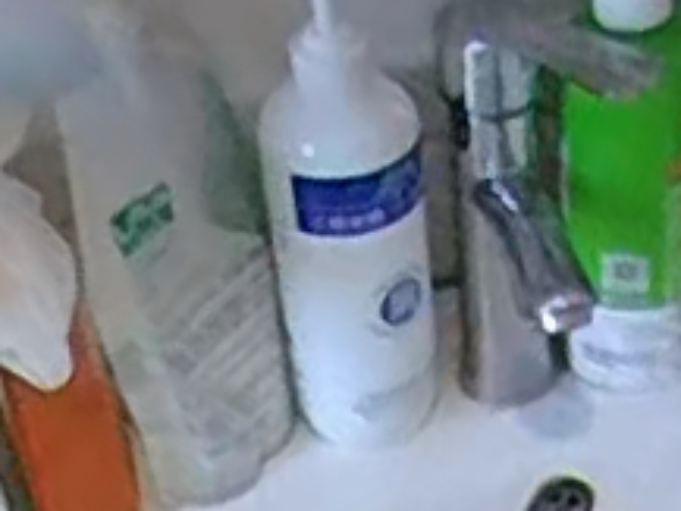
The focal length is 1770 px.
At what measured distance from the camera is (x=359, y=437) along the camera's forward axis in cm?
80.4

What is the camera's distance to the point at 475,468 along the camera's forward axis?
2.670 ft

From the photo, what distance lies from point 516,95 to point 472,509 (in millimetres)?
201

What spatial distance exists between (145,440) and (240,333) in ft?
0.203

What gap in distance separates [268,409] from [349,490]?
0.184 feet

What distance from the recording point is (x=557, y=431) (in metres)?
0.819

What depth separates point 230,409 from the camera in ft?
2.534

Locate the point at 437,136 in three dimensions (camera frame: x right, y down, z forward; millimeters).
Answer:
(43, -52, 778)

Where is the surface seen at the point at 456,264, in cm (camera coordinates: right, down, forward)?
(5.4, 0.4, 82.9)

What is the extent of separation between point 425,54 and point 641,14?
9.2 centimetres

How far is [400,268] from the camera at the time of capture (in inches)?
29.43

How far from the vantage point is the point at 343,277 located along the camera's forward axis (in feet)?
2.447

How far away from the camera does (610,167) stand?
2.453ft

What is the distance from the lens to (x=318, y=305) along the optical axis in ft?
2.507

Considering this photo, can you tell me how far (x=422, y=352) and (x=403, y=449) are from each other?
0.052 metres

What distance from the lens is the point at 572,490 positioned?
0.807 meters

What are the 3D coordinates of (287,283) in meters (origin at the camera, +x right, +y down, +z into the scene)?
(-0.023, 0.012, 0.767)
